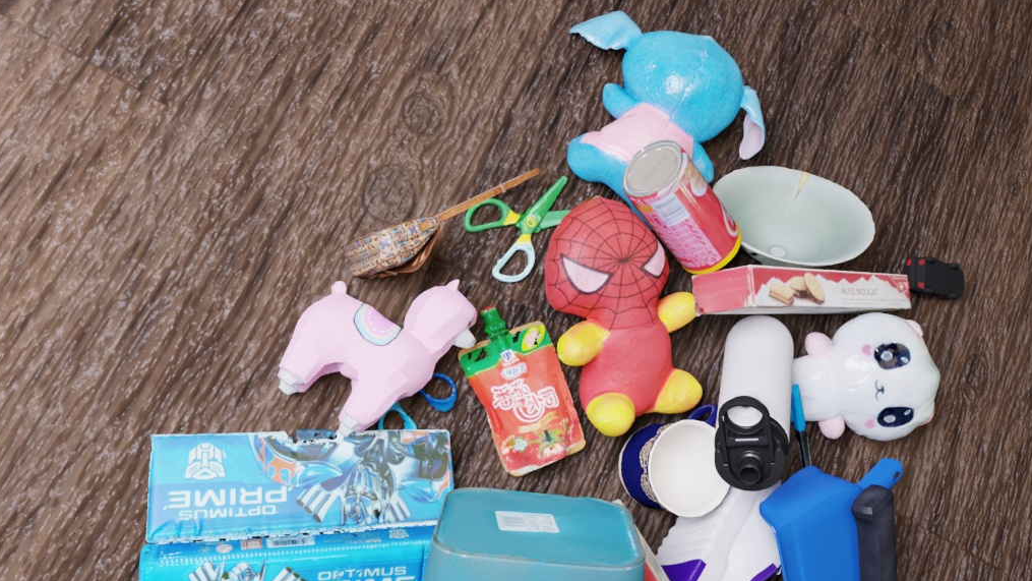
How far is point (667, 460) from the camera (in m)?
0.84
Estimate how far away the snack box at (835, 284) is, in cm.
93.2
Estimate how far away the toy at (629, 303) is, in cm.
86.9
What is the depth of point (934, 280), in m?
1.06
